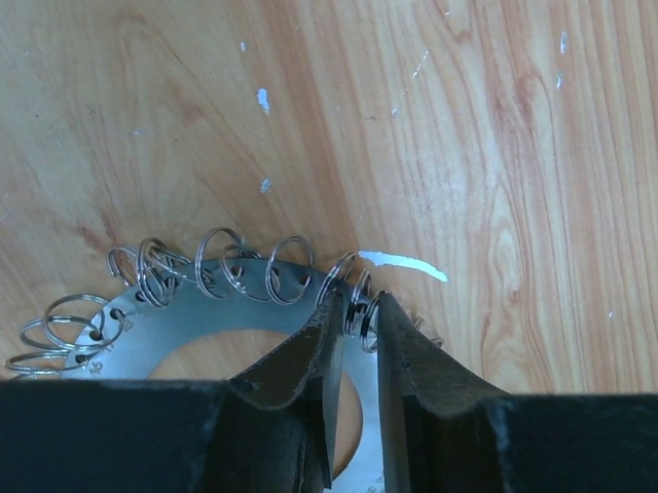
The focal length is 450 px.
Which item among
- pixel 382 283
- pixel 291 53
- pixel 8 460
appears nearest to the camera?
pixel 8 460

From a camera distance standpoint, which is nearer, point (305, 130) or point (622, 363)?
point (305, 130)

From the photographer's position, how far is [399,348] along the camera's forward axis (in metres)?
0.096

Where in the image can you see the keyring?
[183, 324]

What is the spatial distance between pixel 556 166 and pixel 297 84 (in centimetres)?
8.9

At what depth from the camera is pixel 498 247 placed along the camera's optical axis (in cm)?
15.4

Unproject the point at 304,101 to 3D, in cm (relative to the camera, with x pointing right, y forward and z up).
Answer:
(-0.7, 13.7, 4.4)

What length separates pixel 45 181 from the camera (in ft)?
0.472

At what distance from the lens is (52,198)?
0.146 meters

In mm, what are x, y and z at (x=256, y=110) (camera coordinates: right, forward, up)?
(-22, 138, 41)

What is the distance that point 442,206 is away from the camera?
14.8 centimetres

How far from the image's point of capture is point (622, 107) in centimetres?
13.8

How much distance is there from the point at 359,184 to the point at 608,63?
0.288ft

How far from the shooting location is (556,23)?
0.425 feet

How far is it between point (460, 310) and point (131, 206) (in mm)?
119

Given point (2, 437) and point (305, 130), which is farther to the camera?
point (305, 130)

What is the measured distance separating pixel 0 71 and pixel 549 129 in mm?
166

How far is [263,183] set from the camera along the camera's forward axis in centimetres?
14.5
